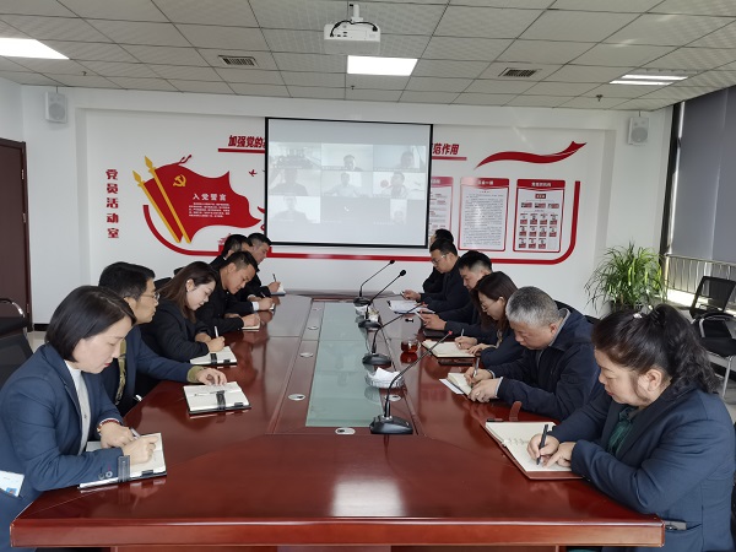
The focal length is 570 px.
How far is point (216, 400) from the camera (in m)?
2.088
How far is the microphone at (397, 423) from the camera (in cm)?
190.2
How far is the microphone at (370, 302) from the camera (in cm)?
349.4
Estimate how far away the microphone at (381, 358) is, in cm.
267.9
